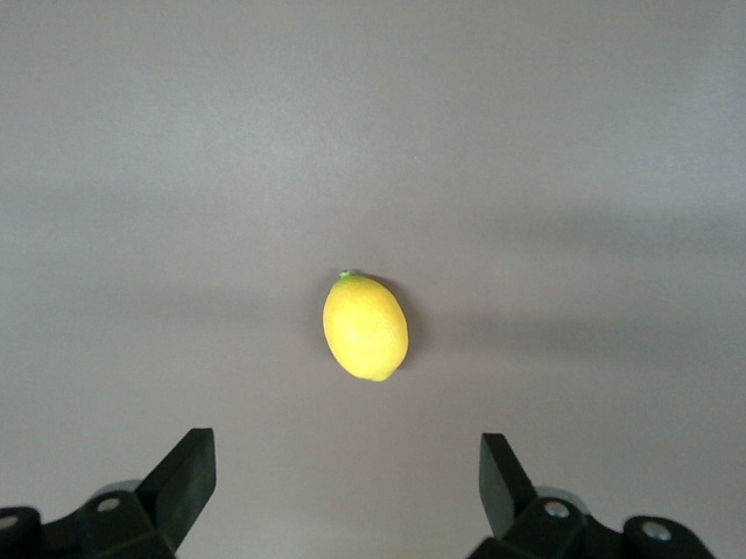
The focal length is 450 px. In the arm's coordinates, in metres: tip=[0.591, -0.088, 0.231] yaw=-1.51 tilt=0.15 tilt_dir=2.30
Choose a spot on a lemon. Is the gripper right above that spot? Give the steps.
Lemon: at (366, 334)
Going straight down, the gripper lands at: (393, 320)
Gap right in the picture ≈ -0.020 m
Gap up in the picture ≈ -0.011 m
Picture right, in the arm's axes = (cos(yaw), sin(yaw)) = (cos(-1.51), sin(-1.51)) = (0.061, -0.998)
Picture up, in the arm's axes = (-sin(yaw), cos(yaw)) = (0.998, 0.061)
Move = gap right × picture right + gap up × picture up = -0.020 × (0.061, -0.998) + (-0.011) × (0.998, 0.061) = (-0.012, 0.019) m
Goal = tip + move = (0.591, -0.088) + (-0.012, 0.019) = (0.579, -0.069) m
Distance to move = √((-0.012)² + 0.019²) = 0.022 m
Lined up (within 0.02 m)? 0.022 ≥ 0.02, so no
